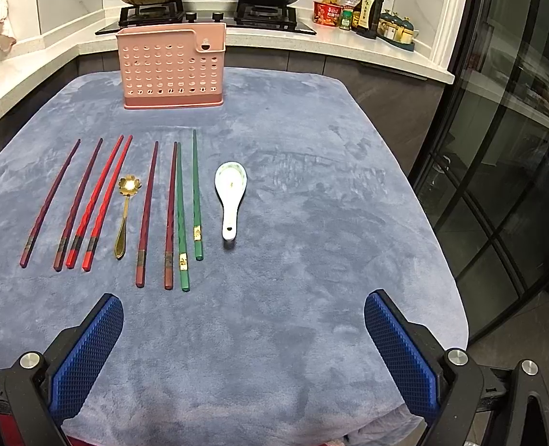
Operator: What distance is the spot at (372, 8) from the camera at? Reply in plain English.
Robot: The spot at (372, 8) is at a depth of 92.8 centimeters.
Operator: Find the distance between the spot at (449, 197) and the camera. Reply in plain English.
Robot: Relative to the camera, the spot at (449, 197) sits at a depth of 108.1 centimeters.
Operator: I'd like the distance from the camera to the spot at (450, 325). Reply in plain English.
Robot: As far as I can tell, the spot at (450, 325) is 26.7 centimeters from the camera.
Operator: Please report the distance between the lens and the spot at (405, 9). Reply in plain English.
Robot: The spot at (405, 9) appears at a camera distance of 105.8 centimeters.
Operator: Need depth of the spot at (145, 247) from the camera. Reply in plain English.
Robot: The camera is separated from the spot at (145, 247) by 28.0 centimeters.
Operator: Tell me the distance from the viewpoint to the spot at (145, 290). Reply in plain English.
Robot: Seen from the camera, the spot at (145, 290) lies at a depth of 25.1 centimeters.
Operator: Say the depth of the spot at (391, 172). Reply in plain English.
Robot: From where the picture was taken, the spot at (391, 172) is about 43.2 centimeters away.
